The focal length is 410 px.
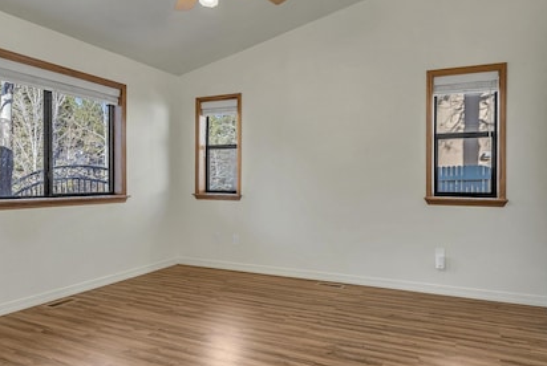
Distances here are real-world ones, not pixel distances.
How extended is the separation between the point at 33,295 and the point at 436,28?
4.53 metres

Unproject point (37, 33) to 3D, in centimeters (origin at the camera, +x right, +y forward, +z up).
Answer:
(-211, 372, 134)

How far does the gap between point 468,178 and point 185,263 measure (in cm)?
356

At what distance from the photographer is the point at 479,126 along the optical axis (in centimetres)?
397

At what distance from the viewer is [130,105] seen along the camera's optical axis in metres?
4.77

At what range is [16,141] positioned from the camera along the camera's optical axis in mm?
3712

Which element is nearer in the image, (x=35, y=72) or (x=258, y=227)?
(x=35, y=72)

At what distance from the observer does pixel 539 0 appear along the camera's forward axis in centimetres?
364

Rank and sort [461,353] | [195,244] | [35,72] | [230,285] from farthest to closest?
[195,244], [230,285], [35,72], [461,353]

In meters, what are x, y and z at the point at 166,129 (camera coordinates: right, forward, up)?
(-1.38, 5.34, 0.69)

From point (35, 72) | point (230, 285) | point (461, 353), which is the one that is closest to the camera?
point (461, 353)

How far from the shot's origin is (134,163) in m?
4.83

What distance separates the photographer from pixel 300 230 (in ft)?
15.5

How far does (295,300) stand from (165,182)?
2.42 meters

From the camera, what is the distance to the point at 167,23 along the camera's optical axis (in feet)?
13.5

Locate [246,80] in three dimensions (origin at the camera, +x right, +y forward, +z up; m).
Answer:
(-0.33, 5.05, 1.25)

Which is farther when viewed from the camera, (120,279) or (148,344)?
(120,279)

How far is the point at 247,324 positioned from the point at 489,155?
8.97 ft

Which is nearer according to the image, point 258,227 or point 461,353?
point 461,353

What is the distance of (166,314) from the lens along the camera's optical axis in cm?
345

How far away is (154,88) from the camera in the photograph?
5.13 meters

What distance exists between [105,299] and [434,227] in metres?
3.26

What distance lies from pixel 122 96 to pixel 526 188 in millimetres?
4198
